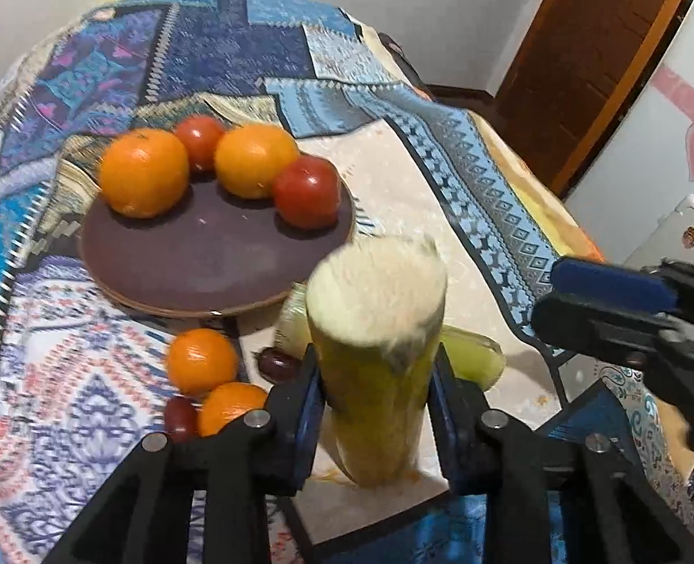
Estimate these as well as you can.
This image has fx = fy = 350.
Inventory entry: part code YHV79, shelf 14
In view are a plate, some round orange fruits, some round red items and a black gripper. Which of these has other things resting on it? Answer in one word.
Plate
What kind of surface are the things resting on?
They are resting on a patterned, patchwork-style cloth.
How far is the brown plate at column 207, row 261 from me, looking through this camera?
20.5 centimeters
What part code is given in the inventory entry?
The part code is YHV79.
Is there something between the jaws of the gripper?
Yes, a yellow-green object with a pale, flat end is between the jaws.
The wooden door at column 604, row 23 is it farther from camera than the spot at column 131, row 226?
Yes
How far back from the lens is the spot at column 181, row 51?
33.9 centimeters
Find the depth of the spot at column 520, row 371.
18.8 centimeters
